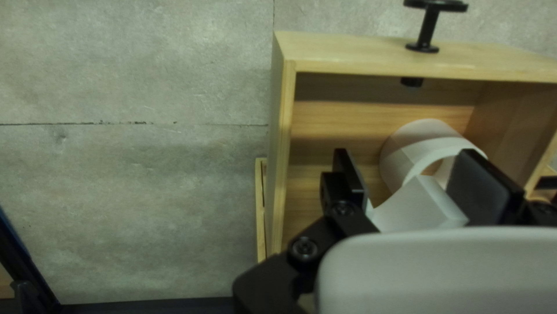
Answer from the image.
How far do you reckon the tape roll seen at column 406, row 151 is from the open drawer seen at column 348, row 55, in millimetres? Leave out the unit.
94
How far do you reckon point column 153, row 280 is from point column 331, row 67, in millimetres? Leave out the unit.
435
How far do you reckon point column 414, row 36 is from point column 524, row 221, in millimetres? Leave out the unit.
213
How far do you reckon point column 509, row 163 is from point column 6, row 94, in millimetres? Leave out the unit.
404
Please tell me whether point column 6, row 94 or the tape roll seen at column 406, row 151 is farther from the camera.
point column 6, row 94
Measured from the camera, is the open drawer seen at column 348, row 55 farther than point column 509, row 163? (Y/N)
N
